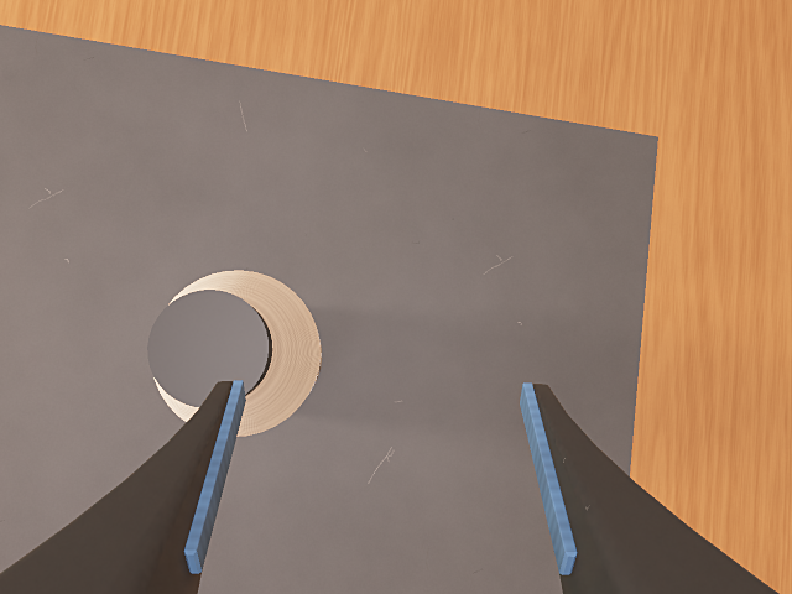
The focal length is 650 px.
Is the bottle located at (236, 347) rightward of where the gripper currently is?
No
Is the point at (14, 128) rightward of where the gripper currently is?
No
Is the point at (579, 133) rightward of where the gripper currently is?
Yes
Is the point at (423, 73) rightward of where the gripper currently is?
Yes
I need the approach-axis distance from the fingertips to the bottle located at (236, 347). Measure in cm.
5.8 centimetres
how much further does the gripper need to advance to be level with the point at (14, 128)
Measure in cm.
25.7 centimetres
